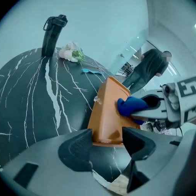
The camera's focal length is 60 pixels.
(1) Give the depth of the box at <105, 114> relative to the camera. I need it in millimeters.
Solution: 106 millimeters.
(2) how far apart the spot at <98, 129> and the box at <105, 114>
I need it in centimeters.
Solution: 2.9 centimeters.
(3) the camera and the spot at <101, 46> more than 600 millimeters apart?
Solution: Yep.
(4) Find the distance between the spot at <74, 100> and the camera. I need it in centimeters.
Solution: 17.7 centimeters.
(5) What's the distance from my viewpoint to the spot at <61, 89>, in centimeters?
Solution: 17.2 centimeters.
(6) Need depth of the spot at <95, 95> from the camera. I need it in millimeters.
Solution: 238 millimeters.
